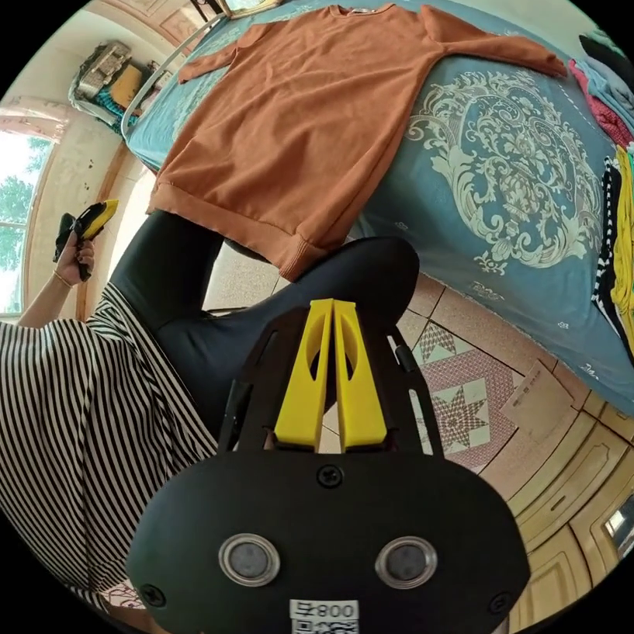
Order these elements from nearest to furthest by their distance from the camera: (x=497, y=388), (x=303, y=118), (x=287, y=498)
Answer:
(x=287, y=498)
(x=303, y=118)
(x=497, y=388)

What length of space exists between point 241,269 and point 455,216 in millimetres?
1259

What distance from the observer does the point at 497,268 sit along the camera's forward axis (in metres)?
0.310

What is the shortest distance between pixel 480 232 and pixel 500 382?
900 millimetres

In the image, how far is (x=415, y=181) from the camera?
0.309m

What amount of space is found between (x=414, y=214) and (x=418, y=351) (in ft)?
2.489

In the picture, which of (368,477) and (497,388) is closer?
(368,477)

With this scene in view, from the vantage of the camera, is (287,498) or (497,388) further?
(497,388)

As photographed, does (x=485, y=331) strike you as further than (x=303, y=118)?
Yes

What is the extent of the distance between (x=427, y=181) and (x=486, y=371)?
3.049 feet

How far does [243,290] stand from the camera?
4.345 ft

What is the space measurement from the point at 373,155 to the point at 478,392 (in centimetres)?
107.1

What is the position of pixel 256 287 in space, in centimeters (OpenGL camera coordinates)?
(-36.8, 17.6, -128.0)

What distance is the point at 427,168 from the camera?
291 millimetres

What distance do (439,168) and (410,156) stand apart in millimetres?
55

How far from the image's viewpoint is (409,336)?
966 millimetres

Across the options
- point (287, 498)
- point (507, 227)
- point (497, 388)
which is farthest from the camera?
point (497, 388)

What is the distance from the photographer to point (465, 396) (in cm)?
85.8

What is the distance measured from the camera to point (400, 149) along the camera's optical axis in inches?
11.91

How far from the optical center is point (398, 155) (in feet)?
1.001

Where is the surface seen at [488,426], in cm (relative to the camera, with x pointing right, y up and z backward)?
(85.7, -56.7, -80.8)

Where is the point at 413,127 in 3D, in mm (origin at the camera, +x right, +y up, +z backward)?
(180, 359, -290)

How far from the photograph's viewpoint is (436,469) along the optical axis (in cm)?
4.5
